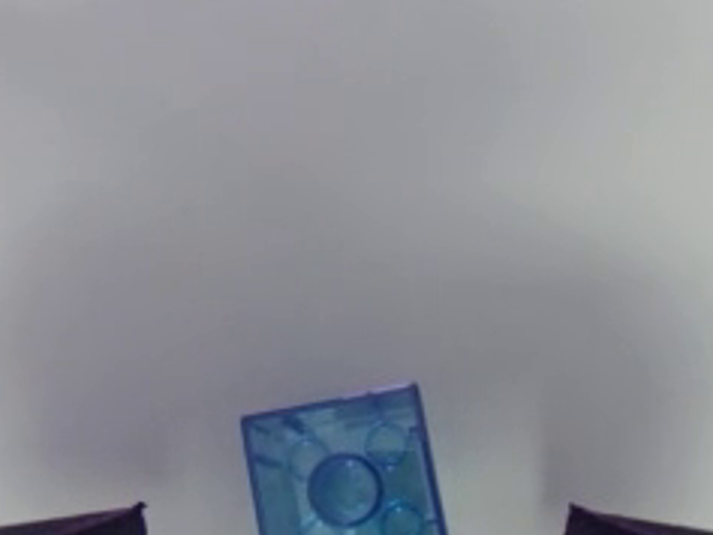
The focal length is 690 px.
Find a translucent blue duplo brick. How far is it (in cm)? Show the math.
Location: (347, 503)
Opposite edges: (256, 506), (431, 473)
Size in pixels = √((431 - 256)² + (506 - 473)²) = 178 px
Real size ≈ 3.1 cm
Depth = focal length · real size / size in pixels = 690 · 3.1 / 178 = 12.0 cm
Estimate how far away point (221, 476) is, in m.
0.14
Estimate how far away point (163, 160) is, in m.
0.16
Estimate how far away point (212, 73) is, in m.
0.16
